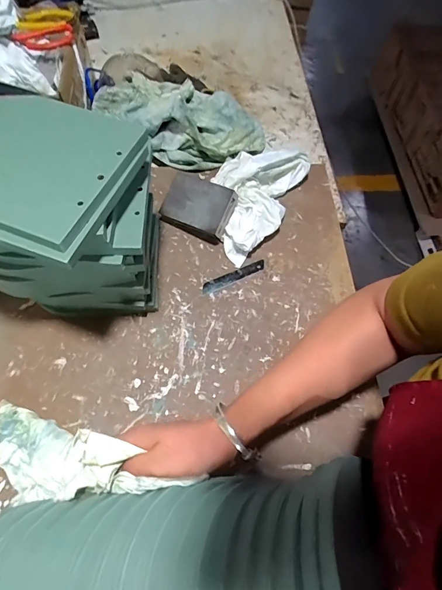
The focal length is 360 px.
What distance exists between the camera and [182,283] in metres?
0.509

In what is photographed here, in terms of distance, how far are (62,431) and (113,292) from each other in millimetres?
160

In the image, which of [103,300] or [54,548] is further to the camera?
[103,300]

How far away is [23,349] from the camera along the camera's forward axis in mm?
458

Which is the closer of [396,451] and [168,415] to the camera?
[396,451]

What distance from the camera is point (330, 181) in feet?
1.988

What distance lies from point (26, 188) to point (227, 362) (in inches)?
11.35

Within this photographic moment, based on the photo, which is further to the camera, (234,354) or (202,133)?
(202,133)

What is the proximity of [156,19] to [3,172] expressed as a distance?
878 millimetres

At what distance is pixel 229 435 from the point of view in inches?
12.48

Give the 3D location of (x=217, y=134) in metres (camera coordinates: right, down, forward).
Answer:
(-0.006, -0.264, 0.594)

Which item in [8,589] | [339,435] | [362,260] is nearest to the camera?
[8,589]

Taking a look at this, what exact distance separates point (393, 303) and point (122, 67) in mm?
658

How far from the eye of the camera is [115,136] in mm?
341

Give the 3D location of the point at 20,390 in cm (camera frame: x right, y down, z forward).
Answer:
(-24.3, 11.5, 43.6)

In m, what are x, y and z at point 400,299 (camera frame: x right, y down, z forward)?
(0.149, 0.004, 0.299)

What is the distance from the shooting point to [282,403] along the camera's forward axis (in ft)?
1.076

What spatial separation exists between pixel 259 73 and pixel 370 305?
2.103 feet

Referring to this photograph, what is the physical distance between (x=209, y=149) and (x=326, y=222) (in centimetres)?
22.5

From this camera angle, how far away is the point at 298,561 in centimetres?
26.1

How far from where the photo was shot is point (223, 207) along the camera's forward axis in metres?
0.509

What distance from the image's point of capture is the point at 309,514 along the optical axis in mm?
274

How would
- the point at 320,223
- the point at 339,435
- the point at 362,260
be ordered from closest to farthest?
the point at 339,435
the point at 320,223
the point at 362,260
